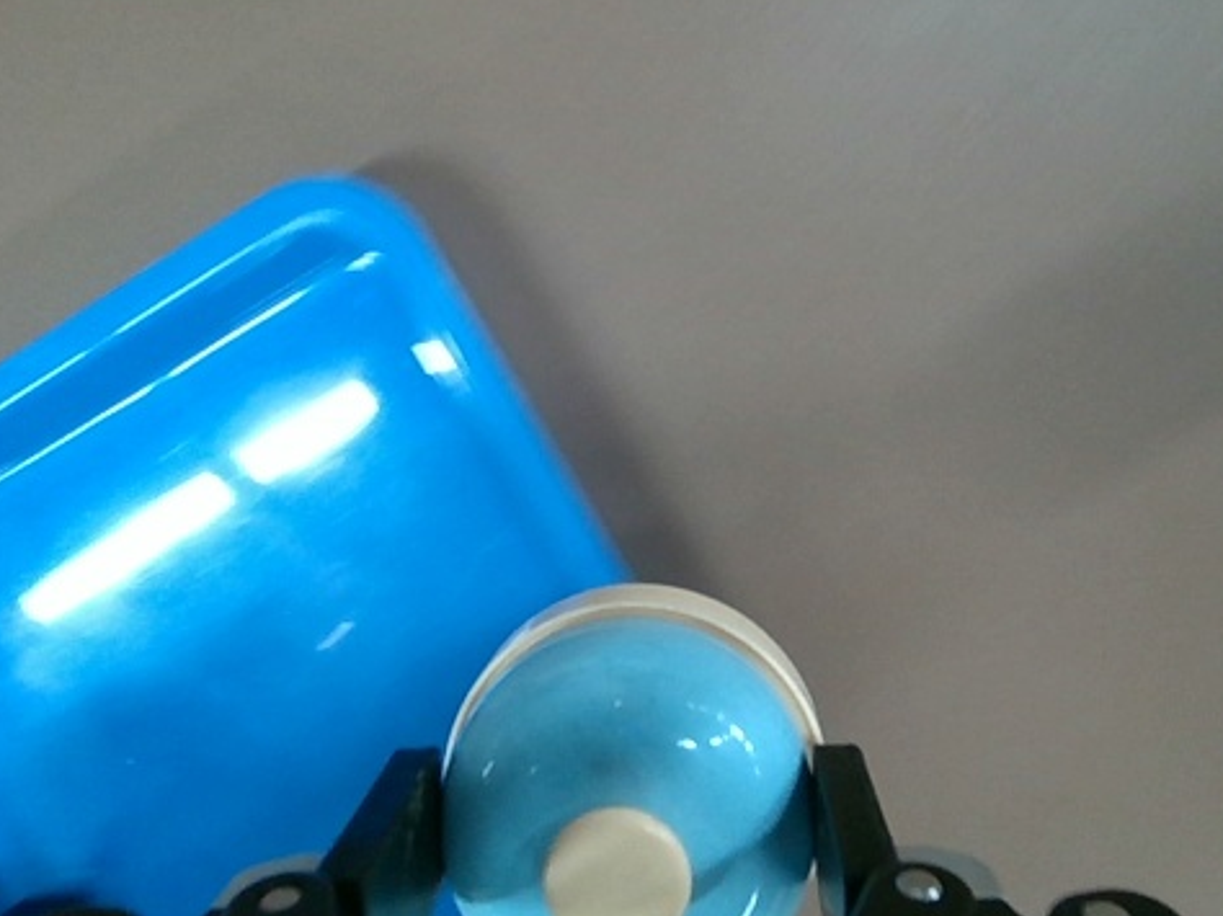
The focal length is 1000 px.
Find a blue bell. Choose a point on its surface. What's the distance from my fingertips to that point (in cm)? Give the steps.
Where the fingertips would meet: at (623, 790), depth ≈ 16.4 cm
Blue bell: at (623, 832), depth ≈ 12.9 cm
Ahead = object depth - fingertip depth = 12.9 - 16.4 = -3.5 cm
Right of the fingertips ≈ 0.2 cm
Down from the fingertips ≈ -0.7 cm
Straight-line distance = √(ahead² + right² + down²) = √((-3.5)² + 0.2² + (-0.7)²) = 3.6 cm
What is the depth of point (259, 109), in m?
0.328
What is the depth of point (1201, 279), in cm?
31.4
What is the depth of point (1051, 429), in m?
0.327
